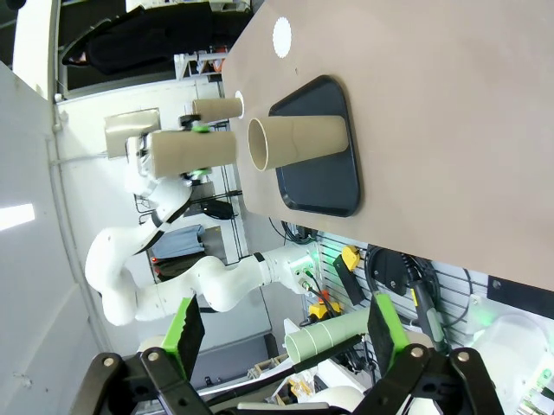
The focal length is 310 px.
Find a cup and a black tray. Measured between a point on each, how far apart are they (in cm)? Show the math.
Cup: pixel (281, 142), depth ~ 45.8 cm
Black tray: pixel (322, 185), depth ~ 64.5 cm
Offset across the image ~ 9.8 cm
Depth offset = 64.5 - 45.8 = 18.7 cm
Total distance = sqrt(offset across the image**2 + depth offset**2) = sqrt(9.8**2 + 18.7**2) = 21.1 cm
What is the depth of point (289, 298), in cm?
357.0
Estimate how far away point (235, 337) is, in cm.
457.1
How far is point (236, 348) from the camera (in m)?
4.893
